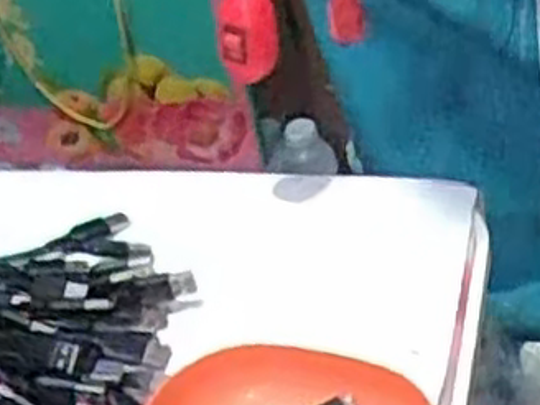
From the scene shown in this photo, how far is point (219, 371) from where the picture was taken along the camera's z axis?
1.711 feet

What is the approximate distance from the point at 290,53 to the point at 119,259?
1.631 feet

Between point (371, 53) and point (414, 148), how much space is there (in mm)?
112

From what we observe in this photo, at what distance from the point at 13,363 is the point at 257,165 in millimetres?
581

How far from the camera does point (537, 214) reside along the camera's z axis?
3.184 ft

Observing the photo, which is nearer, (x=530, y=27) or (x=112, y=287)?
(x=112, y=287)

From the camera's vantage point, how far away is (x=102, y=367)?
0.536 m

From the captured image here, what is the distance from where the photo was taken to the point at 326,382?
0.513 meters

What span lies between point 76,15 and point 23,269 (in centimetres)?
43.2

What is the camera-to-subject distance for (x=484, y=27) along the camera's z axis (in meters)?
0.833

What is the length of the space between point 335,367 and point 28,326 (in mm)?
157

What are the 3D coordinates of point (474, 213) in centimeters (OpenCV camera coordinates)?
(11.2, 0.6, 59.9)

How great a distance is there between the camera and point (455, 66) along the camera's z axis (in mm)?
874

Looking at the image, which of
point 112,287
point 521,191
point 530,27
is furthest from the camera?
point 521,191

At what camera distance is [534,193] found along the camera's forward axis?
37.76 inches

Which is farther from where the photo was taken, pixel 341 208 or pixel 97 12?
pixel 97 12

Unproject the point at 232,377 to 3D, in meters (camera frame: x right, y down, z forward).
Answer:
(-0.017, 0.081, 0.520)

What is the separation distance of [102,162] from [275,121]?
179mm

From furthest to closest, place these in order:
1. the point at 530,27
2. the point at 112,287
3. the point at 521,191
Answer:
the point at 521,191 > the point at 530,27 > the point at 112,287

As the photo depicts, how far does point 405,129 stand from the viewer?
36.78 inches

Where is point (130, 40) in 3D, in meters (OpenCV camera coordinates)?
(-0.124, -0.146, 1.010)

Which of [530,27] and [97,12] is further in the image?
[97,12]

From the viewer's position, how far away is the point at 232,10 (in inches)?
21.89
